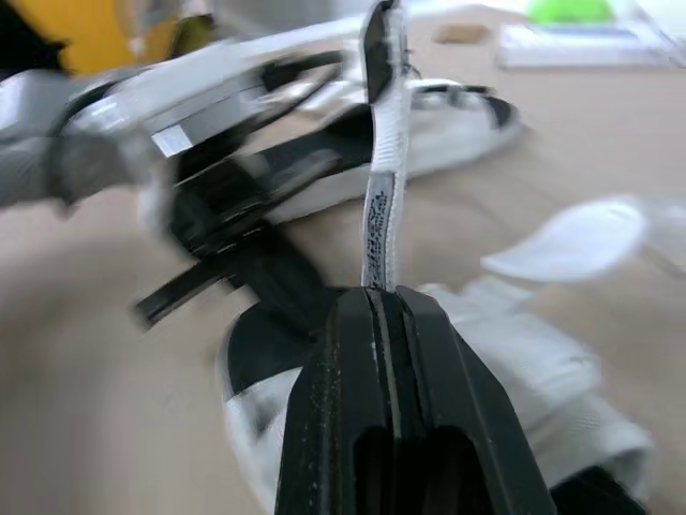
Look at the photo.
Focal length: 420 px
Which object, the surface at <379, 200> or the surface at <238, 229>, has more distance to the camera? surface at <238, 229>
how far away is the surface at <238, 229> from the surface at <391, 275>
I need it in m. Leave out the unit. 0.128
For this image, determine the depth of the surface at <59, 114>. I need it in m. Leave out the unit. 0.216
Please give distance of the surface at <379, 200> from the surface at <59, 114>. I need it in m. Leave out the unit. 0.207
